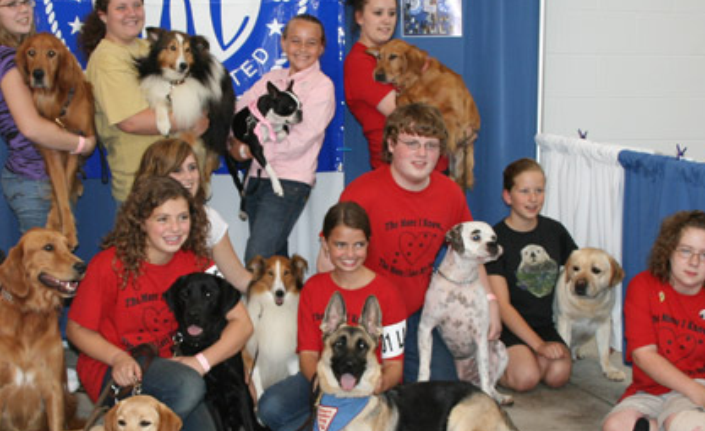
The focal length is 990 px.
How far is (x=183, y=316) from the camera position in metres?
3.39

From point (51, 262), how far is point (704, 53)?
4.46 meters

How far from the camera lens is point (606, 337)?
14.9 ft

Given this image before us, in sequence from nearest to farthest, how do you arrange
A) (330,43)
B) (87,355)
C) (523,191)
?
(87,355), (523,191), (330,43)

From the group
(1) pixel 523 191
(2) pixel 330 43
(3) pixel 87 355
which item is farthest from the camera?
(2) pixel 330 43

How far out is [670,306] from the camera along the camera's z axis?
3.64 metres

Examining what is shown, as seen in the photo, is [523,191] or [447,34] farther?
[447,34]

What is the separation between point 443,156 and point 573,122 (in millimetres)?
1732

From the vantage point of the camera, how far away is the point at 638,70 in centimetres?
608

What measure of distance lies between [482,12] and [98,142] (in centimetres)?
228

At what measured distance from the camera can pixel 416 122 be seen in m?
3.87

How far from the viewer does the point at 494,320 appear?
13.0 ft

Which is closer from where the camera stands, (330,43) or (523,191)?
(523,191)

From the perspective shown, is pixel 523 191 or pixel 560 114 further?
pixel 560 114

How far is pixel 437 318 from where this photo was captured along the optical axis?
387cm

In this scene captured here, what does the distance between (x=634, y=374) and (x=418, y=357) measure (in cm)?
84

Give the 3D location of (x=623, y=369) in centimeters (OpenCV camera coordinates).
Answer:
(126, 71, 465)

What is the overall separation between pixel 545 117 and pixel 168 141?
2.93m

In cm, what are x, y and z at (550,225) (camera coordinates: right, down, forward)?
(89, 5, 450)

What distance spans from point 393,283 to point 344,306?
25.5 inches

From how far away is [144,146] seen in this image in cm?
421

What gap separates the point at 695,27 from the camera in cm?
612

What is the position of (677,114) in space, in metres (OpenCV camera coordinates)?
(2.02, -0.63, 6.20)
